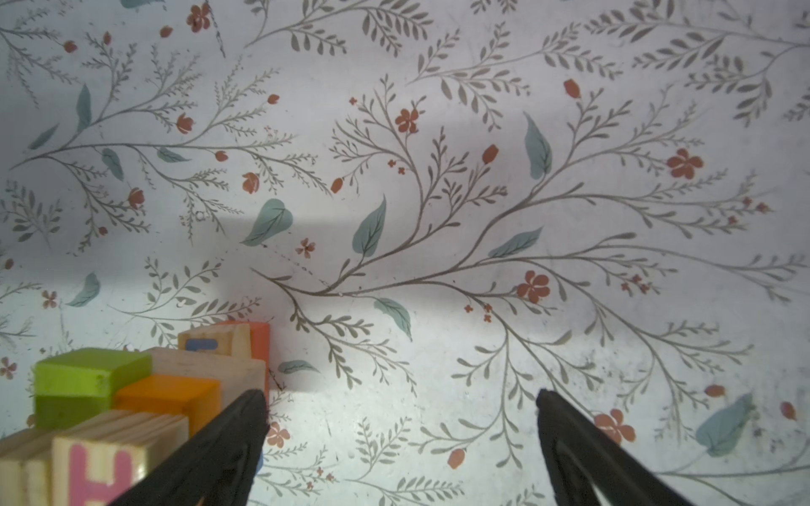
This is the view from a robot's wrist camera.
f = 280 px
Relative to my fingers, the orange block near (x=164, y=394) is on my left.
